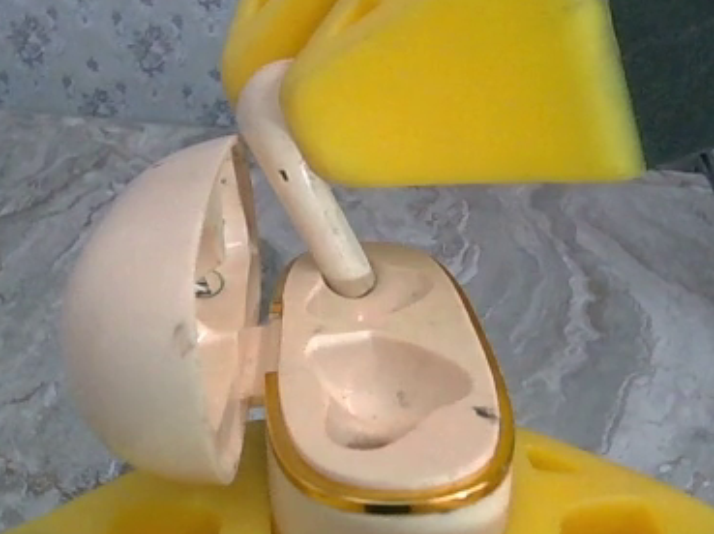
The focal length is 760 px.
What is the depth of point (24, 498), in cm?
31.0
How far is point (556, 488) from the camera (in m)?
0.07
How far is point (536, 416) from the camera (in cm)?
36.0
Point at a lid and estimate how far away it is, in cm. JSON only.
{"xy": [161, 295], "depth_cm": 6.3}
